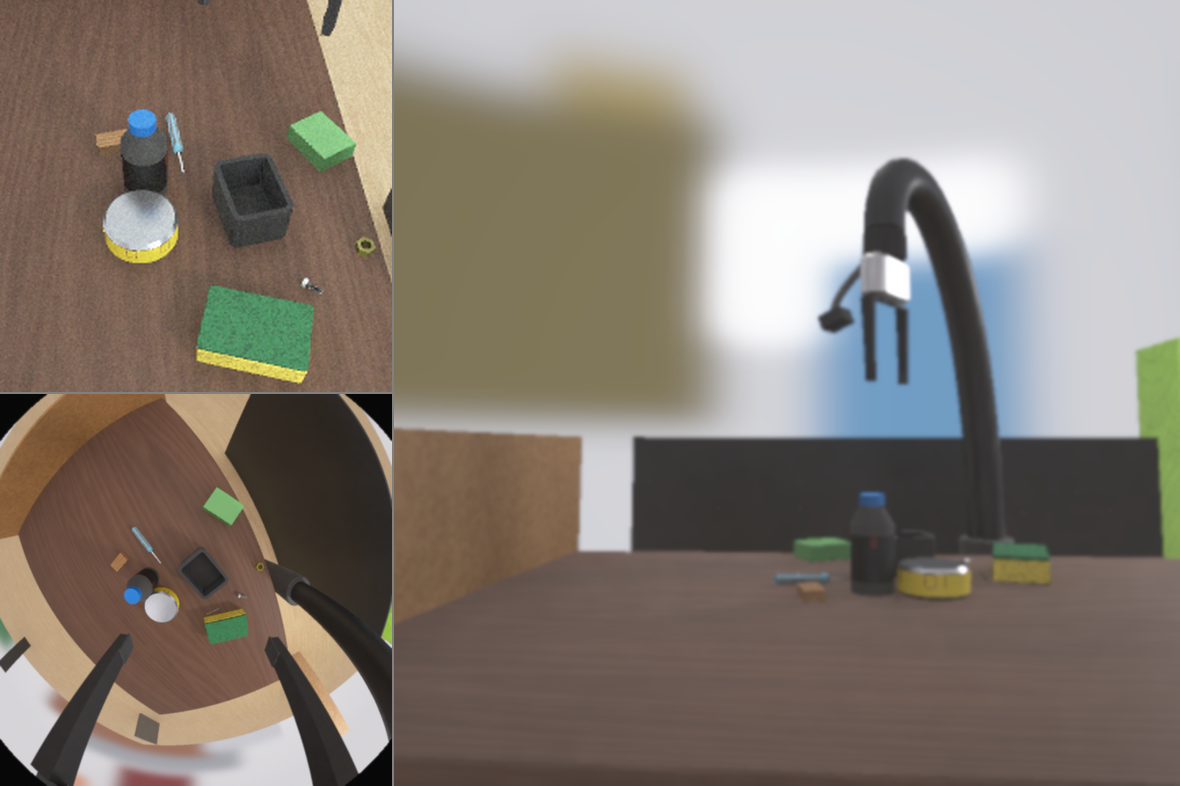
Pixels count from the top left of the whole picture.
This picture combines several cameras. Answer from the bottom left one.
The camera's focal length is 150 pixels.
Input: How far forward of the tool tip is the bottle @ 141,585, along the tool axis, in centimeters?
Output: About 16.6 centimeters, forward only.
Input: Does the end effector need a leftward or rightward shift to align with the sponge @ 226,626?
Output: That's right.
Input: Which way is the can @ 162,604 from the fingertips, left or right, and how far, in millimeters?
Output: For the can @ 162,604: 89 millimeters left.
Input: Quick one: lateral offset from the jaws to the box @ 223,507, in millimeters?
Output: It's 47 millimeters right.
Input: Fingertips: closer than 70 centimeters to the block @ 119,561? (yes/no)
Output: Yes.
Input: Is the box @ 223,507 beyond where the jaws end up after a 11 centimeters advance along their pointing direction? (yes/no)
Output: Yes.
